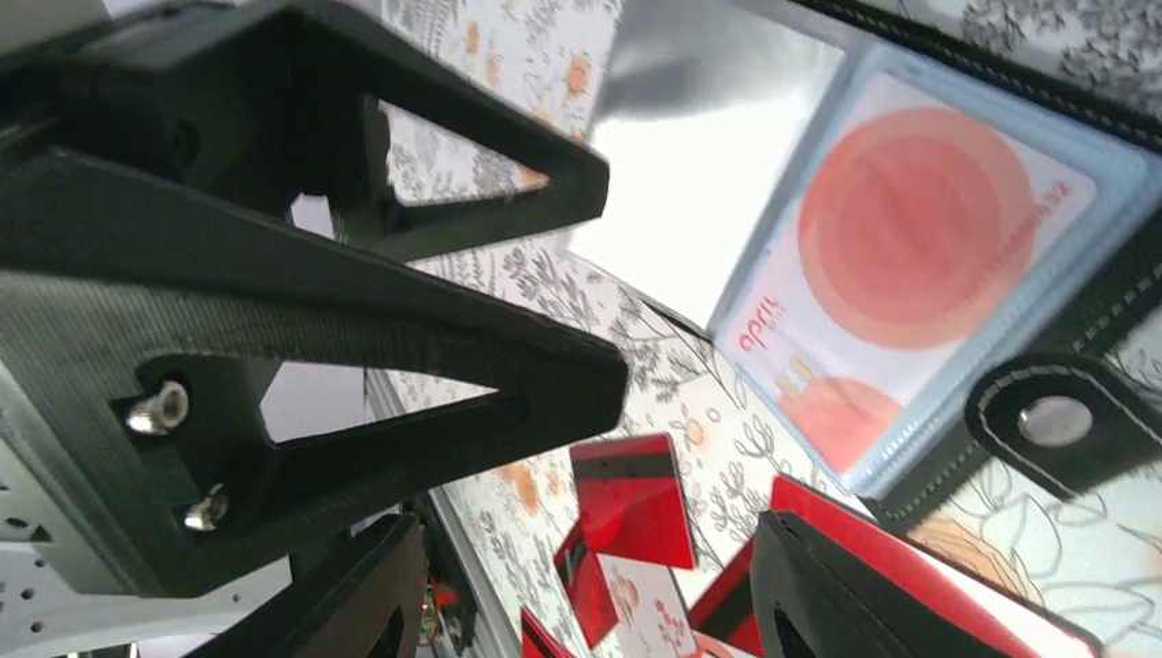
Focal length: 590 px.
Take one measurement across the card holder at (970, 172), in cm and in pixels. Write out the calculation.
Actual size ≈ 11.2 cm
Edge pixels: (916, 509), (953, 39)
Size in the image = sqrt((953 - 916)^2 + (509 - 39)^2) = 471 px
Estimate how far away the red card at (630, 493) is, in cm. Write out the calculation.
Actual size ≈ 5.4 cm
Edge pixels: (623, 439), (640, 559)
Size in the image = sqrt((640 - 623)^2 + (559 - 439)^2) = 121 px
Depth = focal length * actual size / size in the image = 590 * 5.4 / 121 = 26.3 cm
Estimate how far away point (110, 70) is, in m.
0.09
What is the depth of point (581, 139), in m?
0.26
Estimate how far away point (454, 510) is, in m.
0.51
